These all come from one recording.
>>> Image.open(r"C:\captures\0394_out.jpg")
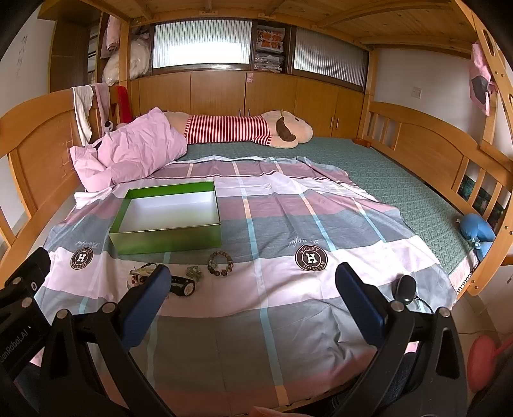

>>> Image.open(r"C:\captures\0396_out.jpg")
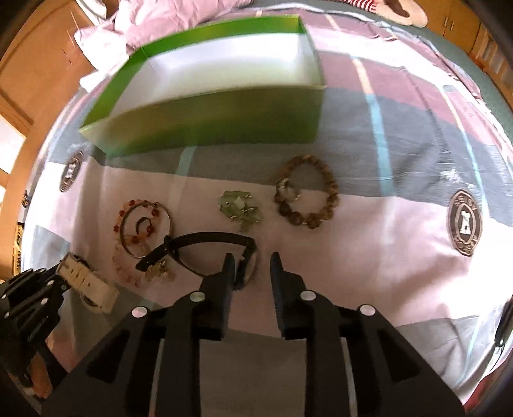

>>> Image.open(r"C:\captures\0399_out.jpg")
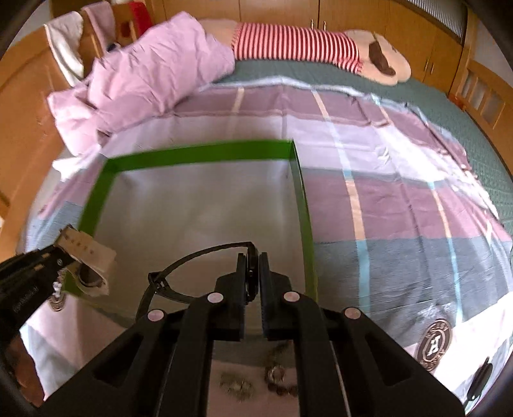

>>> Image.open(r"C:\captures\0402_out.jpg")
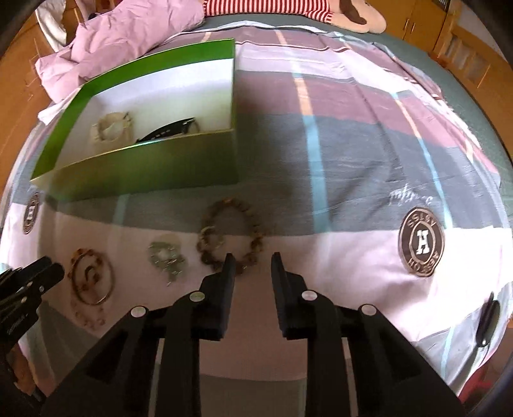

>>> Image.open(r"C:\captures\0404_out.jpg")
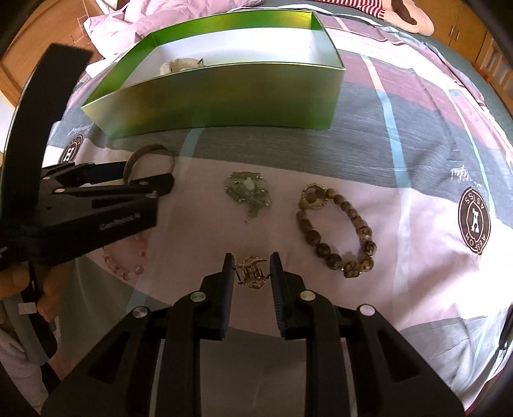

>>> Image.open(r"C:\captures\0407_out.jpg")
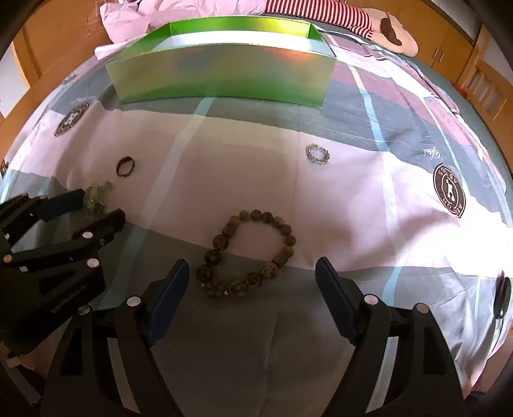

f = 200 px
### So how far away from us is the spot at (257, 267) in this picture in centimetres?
I'd estimate 13.0 cm.

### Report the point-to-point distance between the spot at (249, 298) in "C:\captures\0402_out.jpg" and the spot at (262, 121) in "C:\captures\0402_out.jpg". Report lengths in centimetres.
My estimate is 19.6 cm.

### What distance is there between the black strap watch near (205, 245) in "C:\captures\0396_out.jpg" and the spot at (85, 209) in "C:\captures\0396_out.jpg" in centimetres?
The distance is about 19.6 cm.

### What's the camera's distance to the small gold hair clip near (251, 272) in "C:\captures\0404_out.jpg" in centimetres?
About 11.8 cm.

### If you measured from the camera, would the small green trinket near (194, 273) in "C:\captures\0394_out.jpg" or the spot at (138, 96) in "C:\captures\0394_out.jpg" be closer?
The small green trinket near (194, 273) in "C:\captures\0394_out.jpg" is closest.

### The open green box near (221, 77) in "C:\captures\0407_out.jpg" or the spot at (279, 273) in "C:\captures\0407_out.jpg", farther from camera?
I think the open green box near (221, 77) in "C:\captures\0407_out.jpg".

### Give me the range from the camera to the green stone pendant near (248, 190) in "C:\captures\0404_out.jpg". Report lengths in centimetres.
Somewhere near 15.3 cm.

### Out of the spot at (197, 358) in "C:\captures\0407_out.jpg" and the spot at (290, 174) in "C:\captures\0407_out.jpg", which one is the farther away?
The spot at (290, 174) in "C:\captures\0407_out.jpg", by depth.

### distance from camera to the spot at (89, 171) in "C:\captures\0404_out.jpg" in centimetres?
That's 13.5 cm.

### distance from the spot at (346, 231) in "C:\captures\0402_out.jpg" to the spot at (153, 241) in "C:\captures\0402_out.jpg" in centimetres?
Straight line: 18.4 cm.

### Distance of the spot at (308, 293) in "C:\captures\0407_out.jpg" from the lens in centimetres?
Estimated at 12.3 cm.

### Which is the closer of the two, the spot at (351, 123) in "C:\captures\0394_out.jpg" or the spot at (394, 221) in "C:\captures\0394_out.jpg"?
The spot at (394, 221) in "C:\captures\0394_out.jpg".

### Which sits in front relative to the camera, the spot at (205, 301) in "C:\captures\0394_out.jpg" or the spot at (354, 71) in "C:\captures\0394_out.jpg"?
The spot at (205, 301) in "C:\captures\0394_out.jpg" sits closer.

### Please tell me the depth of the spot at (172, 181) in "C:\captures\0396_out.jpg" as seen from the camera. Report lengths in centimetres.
About 19.5 cm from the camera.

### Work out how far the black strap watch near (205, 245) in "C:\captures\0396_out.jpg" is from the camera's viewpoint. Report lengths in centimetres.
17.0 cm from the camera.

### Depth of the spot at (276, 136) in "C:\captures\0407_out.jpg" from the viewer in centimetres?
Roughly 18.3 cm from the viewpoint.

